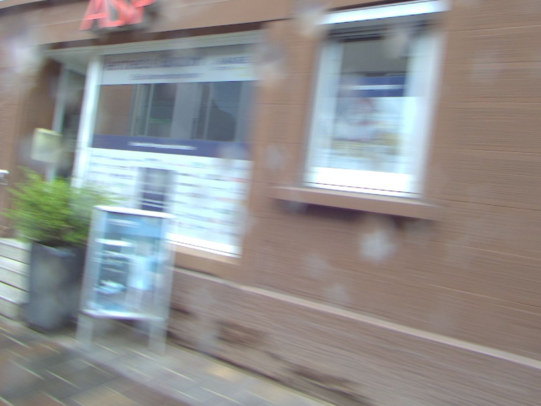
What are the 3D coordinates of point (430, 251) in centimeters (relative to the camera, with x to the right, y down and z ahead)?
(109, 32, 302)

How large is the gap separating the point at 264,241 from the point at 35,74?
4.07m

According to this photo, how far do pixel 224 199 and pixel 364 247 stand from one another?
1.53m

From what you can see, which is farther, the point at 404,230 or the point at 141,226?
the point at 141,226

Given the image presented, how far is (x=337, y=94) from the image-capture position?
366 cm

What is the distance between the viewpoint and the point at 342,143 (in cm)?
364

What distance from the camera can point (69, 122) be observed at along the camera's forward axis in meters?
6.59

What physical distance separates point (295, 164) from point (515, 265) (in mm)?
1702

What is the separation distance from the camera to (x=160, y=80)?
15.2 feet

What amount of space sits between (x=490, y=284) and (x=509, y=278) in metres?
0.12

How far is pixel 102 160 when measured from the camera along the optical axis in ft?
16.2

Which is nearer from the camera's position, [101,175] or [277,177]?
[277,177]

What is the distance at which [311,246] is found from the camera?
3474mm

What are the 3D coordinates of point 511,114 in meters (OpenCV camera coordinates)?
(1.56, -0.55, 2.86)

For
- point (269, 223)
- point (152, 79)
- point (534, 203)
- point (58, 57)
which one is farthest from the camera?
point (58, 57)

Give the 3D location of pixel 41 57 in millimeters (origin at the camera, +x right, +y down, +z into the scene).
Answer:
(-3032, -1859, 5651)

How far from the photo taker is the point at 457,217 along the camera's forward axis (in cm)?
297

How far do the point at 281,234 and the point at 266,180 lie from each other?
461 mm

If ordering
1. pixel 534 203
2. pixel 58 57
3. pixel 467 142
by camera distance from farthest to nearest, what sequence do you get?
pixel 58 57
pixel 467 142
pixel 534 203

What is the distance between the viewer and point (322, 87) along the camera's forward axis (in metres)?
3.68

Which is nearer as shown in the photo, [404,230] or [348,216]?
[404,230]

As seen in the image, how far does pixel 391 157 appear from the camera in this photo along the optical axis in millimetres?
3406

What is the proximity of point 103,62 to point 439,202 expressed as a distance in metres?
4.17
